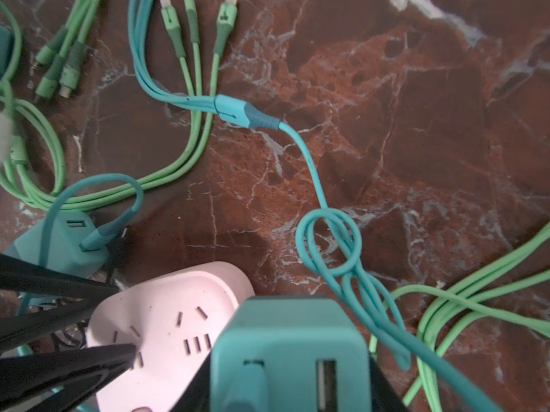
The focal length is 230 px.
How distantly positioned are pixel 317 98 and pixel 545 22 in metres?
0.13

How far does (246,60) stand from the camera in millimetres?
156

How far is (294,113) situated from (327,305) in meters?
0.11

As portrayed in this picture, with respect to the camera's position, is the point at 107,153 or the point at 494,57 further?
the point at 107,153

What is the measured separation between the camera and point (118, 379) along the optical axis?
0.13 m

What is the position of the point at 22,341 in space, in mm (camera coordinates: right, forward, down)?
(-135, 130, 68)

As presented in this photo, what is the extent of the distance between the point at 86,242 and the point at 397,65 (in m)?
0.22

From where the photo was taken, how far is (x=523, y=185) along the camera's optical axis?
121 millimetres

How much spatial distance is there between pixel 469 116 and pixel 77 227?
25.5 centimetres

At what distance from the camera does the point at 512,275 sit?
0.395 feet

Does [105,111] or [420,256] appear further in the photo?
[105,111]

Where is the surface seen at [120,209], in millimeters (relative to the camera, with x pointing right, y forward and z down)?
(-111, 174, 3)

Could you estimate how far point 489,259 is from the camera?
0.404 feet

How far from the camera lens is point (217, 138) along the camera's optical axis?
159mm

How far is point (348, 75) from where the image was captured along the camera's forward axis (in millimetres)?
142

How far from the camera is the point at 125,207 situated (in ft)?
0.57

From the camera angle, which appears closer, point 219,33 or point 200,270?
point 200,270
